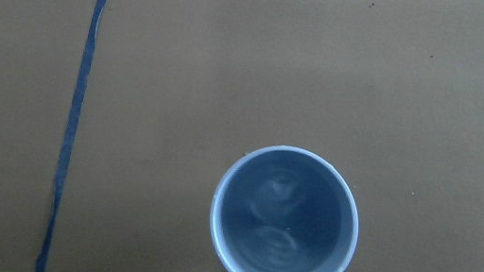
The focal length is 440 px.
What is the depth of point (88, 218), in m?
0.35
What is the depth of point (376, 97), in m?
0.35
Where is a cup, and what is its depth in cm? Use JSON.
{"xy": [284, 218], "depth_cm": 31.0}
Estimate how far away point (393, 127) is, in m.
0.34
